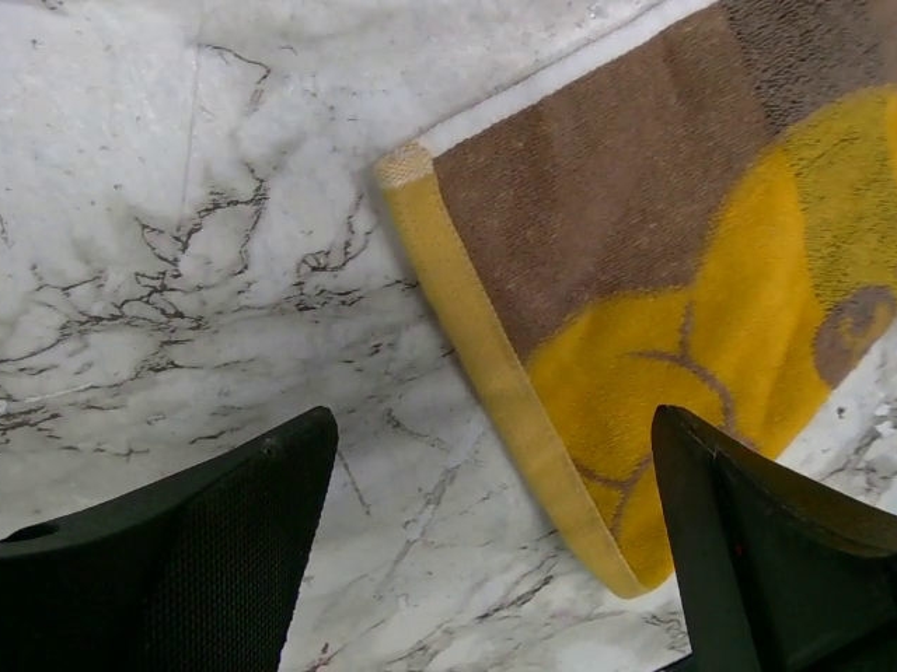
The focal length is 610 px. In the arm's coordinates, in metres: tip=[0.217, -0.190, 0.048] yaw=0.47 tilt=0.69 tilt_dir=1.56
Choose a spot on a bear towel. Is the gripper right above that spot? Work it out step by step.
Bear towel: pixel (708, 322)
Where the gripper would land: (451, 372)
Offset right in the picture ~ 0.081 m
Offset up in the picture ~ 0.012 m
Picture right, in the arm's axes = (cos(yaw), sin(yaw)) = (cos(0.47), sin(0.47)) = (0.892, 0.453)
Picture up, in the arm's axes = (-sin(yaw), cos(yaw)) = (-0.453, 0.892)
Move = offset right * picture right + offset up * picture up = 0.081 * (0.892, 0.453) + 0.012 * (-0.453, 0.892) = (0.067, 0.047) m
New position = tip + move = (0.217, -0.190) + (0.067, 0.047) = (0.284, -0.143) m
Distance to move = sqrt(0.067**2 + 0.047**2) = 0.082 m
Lined up (within 0.02 m)? 0.082 >= 0.02, so no
